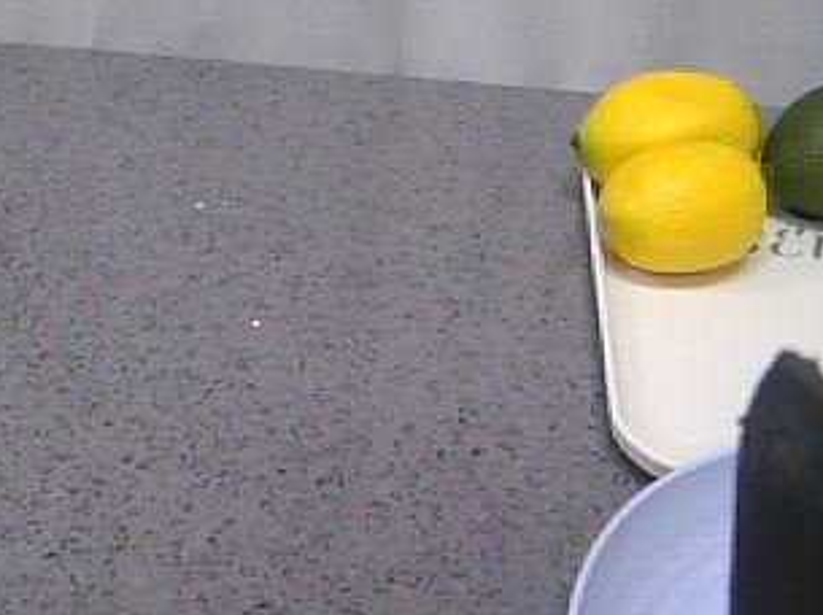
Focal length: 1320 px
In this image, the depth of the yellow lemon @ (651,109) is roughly 598 mm.
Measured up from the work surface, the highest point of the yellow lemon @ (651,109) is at 62 mm.
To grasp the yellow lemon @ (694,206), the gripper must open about 68 mm.
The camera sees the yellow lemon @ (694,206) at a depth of 546 mm.
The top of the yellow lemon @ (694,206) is 54 mm above the work surface.
